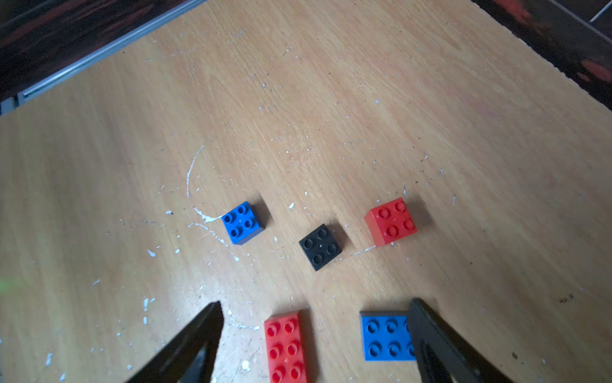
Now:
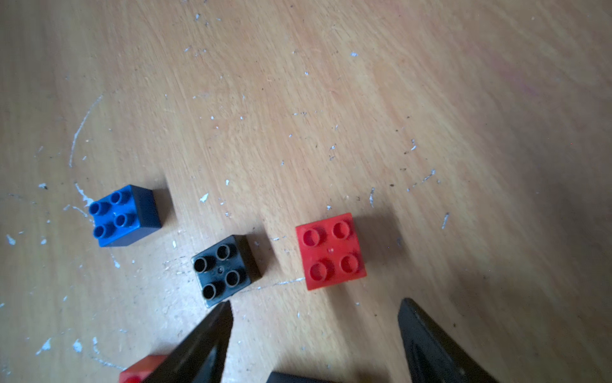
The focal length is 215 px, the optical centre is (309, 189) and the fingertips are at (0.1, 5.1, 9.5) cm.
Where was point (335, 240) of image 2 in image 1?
[397, 212]
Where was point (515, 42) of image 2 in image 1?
[477, 85]
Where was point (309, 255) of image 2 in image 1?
[382, 223]
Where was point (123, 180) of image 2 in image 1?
[230, 201]
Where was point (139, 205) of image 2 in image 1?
[253, 214]
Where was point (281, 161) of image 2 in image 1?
[340, 175]
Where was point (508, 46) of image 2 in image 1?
[473, 88]
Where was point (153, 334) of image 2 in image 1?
[272, 301]
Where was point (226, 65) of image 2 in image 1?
[290, 116]
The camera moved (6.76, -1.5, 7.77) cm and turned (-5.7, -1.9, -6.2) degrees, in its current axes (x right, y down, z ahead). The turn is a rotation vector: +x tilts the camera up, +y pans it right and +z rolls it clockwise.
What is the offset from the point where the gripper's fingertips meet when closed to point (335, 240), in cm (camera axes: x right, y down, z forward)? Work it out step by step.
Same point in image 1: (397, 212)
Lens distortion: small
With the camera's turn undone = (397, 212) rotated by (5.7, 1.9, 6.2) degrees = (403, 201)
Shift in x = 403 - 335 = 68 px
Pixels from centre = 403 - 309 = 94 px
Depth = (focal length * move right - pixels from centre * move ahead) / shift = (215 * 6.76 - 94 * 7.77) / 68 = (1453.4 - 730.38) / 68 = 723.02 / 68 = 10.6 cm
Right of the camera: about 1.3 cm
Down from the camera: about 2.3 cm
From the fingertips = (right, down, depth) - fingertips = (1.3, 2.3, 10.6) - (0.1, 5.1, 9.5) = (1.2, -2.8, 1.1) cm
Between the fingers? no
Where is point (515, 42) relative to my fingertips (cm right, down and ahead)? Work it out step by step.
Same point in image 1: (477, 85)
Lens distortion: small
With the camera's turn undone = (477, 85) rotated by (5.7, 1.9, 6.2) degrees = (511, 75)
Shift in y = 75 - 42 = 33 px
Pixels from centre = 75 - 189 = -114 px
Depth = (focal length * move down - pixels from centre * move ahead) / shift = (215 * (-1.5) - (-114) * 7.77) / 33 = (-322.5 - (-885.78)) / 33 = 563.28 / 33 = 17.1 cm
Right of the camera: about 16.4 cm
Down from the camera: about -11.0 cm
From the fingertips = (right, down, depth) - fingertips = (16.4, -11.0, 17.1) - (0.1, 5.1, 9.5) = (16.3, -16.1, 7.6) cm
Between the fingers? no
